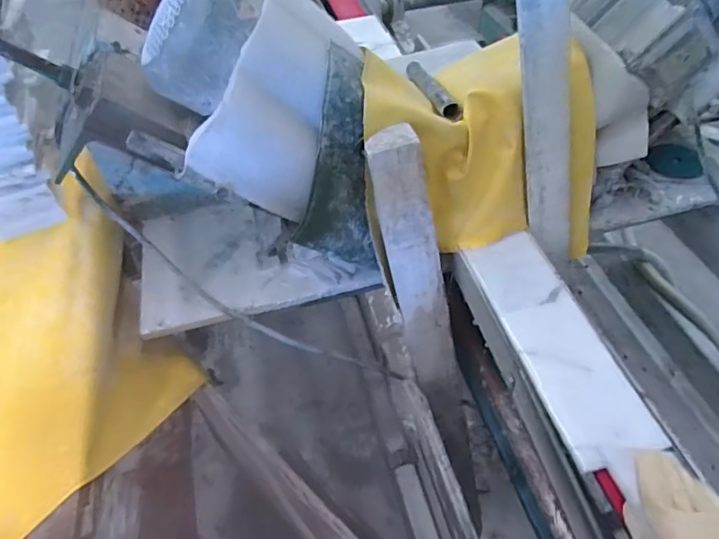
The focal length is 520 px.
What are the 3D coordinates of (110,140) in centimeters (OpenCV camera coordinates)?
(-29.0, -15.0, 60.3)

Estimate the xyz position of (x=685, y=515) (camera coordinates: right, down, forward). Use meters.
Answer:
(0.265, 0.200, 0.424)

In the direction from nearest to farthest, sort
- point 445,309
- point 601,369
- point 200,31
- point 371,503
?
1. point 200,31
2. point 601,369
3. point 445,309
4. point 371,503

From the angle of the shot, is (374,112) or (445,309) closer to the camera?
(374,112)

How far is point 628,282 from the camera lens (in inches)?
56.01

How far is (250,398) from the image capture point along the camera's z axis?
1.492 m

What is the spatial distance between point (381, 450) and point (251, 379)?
0.470 meters

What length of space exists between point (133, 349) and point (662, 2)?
0.881 m

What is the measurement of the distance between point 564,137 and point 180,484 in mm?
909

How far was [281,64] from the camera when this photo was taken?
0.575 meters

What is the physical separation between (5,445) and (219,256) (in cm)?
38.1

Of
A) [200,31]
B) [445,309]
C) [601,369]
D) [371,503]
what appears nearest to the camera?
[200,31]

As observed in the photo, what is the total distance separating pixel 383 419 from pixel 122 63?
3.020 ft

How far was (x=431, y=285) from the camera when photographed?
73.2 cm

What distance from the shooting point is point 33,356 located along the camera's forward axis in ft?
2.173

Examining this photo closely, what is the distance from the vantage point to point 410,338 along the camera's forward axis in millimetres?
777

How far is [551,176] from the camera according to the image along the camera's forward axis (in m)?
0.717

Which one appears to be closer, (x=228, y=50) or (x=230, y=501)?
(x=228, y=50)

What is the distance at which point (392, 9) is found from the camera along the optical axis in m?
1.619

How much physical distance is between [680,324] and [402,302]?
3.083 ft

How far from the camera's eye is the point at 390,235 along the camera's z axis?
67.3cm

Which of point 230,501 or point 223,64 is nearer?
point 223,64

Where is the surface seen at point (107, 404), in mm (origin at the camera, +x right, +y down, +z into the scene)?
(-307, 165, 634)
